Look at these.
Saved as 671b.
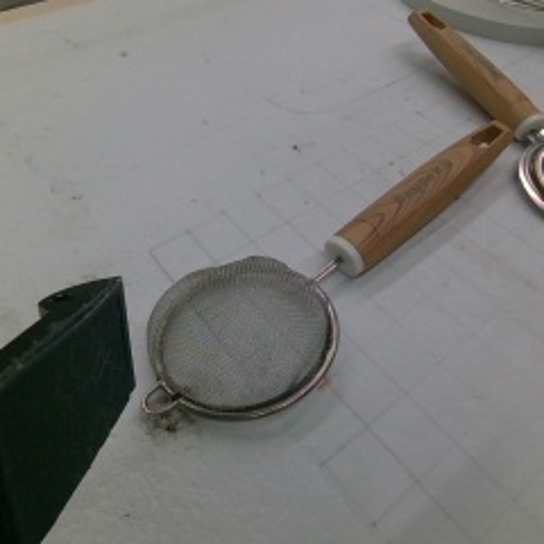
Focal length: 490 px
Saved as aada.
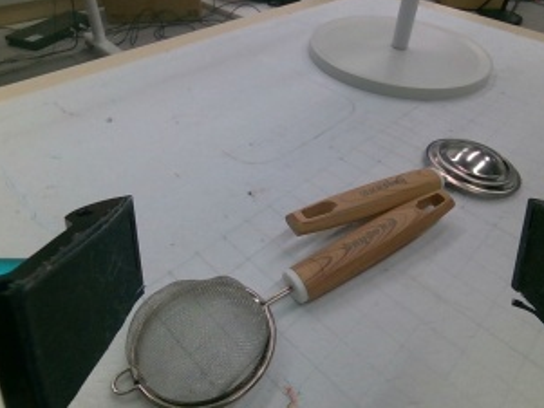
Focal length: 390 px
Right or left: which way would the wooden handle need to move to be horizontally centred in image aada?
left
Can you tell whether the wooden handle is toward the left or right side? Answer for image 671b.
right
